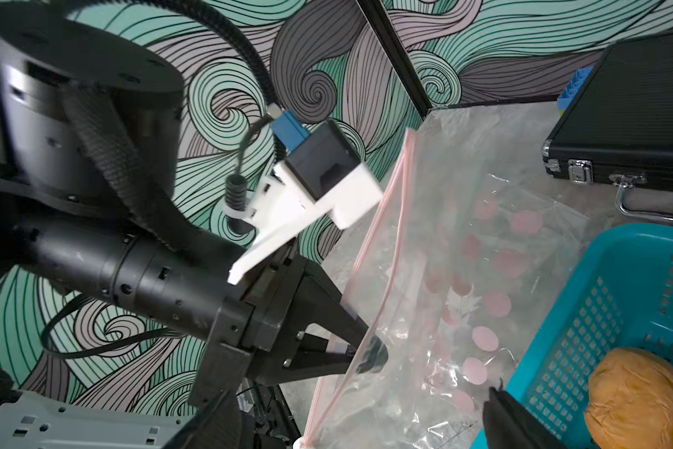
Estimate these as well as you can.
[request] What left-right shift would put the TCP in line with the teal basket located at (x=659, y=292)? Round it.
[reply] 11 in right
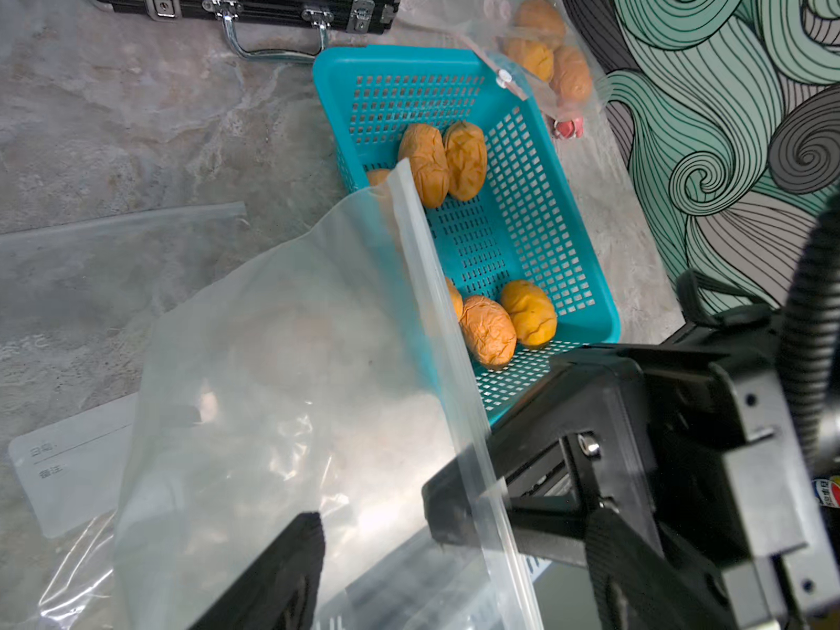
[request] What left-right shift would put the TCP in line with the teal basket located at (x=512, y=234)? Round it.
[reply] 3 in right
